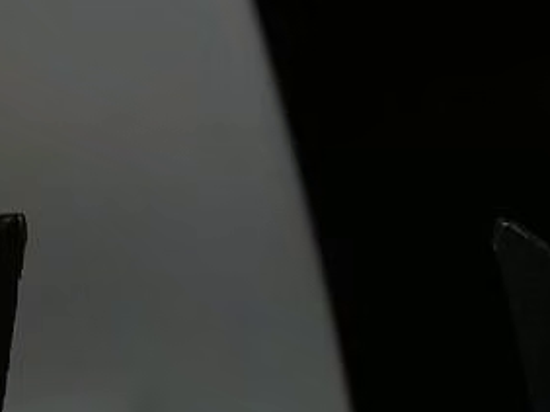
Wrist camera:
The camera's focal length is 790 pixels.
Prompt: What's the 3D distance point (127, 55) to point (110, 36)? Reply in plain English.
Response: The direct distance between point (127, 55) and point (110, 36) works out to 14 millimeters.

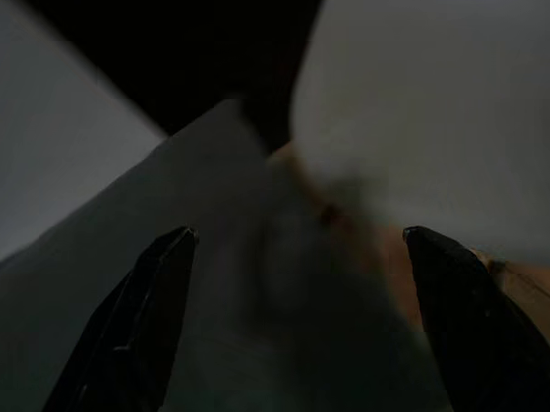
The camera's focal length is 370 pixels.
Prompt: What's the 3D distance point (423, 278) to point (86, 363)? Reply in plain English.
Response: The direct distance between point (423, 278) and point (86, 363) works out to 85 millimeters.

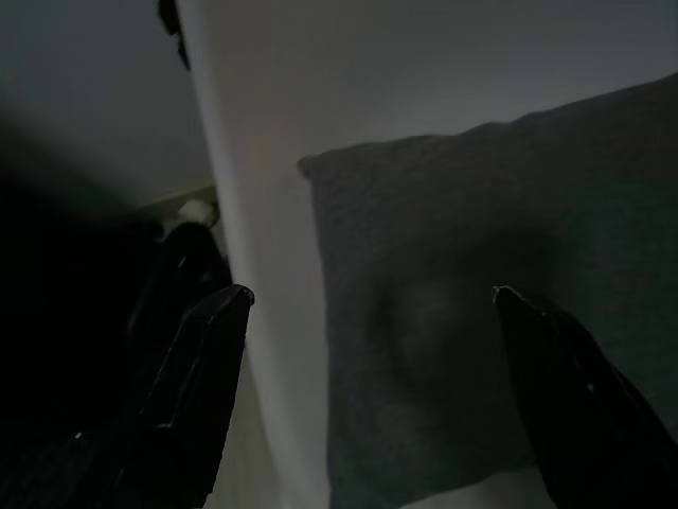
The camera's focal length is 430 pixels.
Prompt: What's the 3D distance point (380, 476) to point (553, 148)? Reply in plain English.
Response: The direct distance between point (380, 476) and point (553, 148) works out to 262 millimeters.

